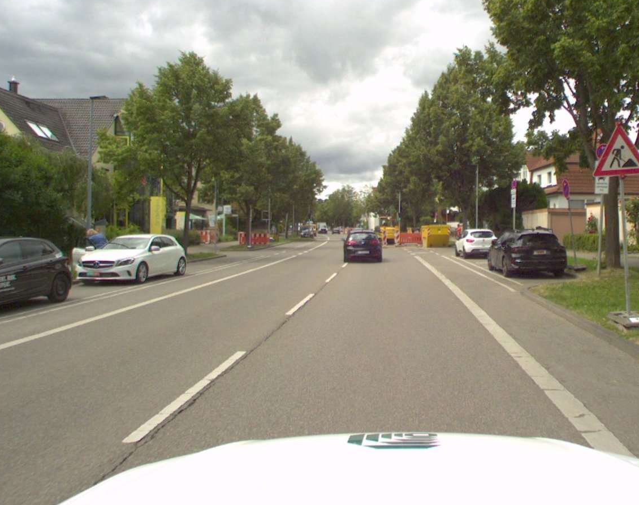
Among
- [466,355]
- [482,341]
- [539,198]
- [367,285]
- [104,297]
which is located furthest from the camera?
[539,198]

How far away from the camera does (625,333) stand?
6882 mm

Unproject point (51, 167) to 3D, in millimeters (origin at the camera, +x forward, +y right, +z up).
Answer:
(23294, -10480, 3425)

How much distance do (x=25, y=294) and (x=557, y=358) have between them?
33.3ft

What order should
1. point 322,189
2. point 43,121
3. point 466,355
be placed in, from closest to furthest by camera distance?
point 466,355, point 43,121, point 322,189

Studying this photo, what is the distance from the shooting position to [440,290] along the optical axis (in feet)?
42.7

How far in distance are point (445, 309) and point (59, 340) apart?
6.30 meters

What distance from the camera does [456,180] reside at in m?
42.1

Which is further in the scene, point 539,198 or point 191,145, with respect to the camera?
point 539,198

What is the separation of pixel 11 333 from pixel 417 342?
250 inches

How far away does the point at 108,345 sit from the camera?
308 inches

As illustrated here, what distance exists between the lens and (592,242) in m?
24.9

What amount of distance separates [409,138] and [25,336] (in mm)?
34479

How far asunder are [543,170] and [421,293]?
42353 mm

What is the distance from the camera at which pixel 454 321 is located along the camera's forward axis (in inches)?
345

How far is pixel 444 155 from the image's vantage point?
4178 cm

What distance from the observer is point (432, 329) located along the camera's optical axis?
323 inches

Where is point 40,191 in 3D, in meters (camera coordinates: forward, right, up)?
(22.15, -10.34, 2.34)

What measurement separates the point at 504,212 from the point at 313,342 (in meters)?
37.2

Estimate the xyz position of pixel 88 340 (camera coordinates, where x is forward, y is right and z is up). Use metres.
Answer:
(8.24, -3.16, -1.20)

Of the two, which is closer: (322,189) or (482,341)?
(482,341)

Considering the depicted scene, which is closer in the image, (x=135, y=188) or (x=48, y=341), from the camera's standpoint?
(x=48, y=341)

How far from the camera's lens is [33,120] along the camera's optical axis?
42.3 m
